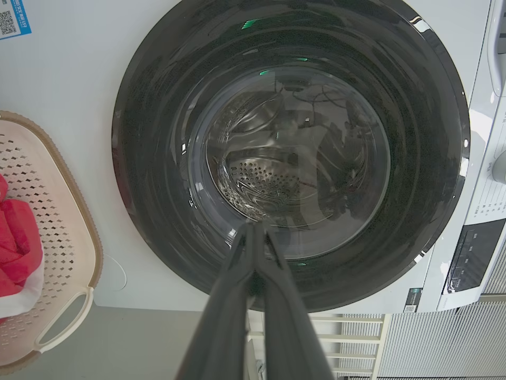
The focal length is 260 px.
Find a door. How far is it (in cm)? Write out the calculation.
Location: (156, 159)
Endpoints: (113, 155), (468, 155)
Span in pixels = 468 - 113 = 355 px
Actual span ≈ 44.7 cm
Depth = focal length × actual span / span in pixels = 260 × 44.7 / 355 = 32.7 cm
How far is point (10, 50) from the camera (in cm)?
33.8
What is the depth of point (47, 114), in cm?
37.0
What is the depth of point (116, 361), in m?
0.639
